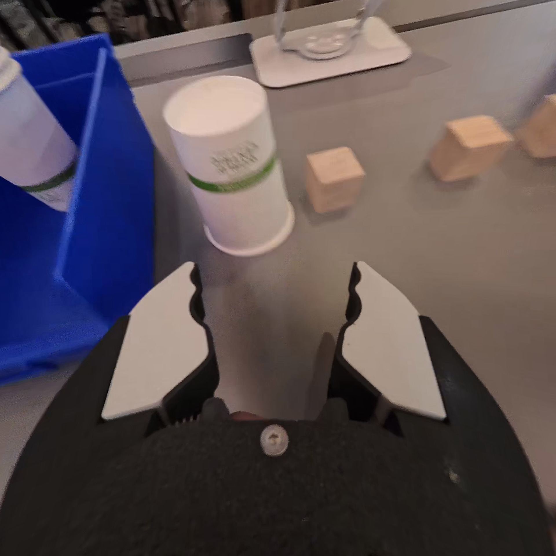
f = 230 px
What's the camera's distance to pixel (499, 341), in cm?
17.0 centimetres
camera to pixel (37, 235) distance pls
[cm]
25.5 centimetres
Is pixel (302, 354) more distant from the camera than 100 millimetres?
Yes
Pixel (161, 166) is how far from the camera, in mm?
291 millimetres
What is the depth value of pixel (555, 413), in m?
0.148 metres
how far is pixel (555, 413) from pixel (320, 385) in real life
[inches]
5.8 inches
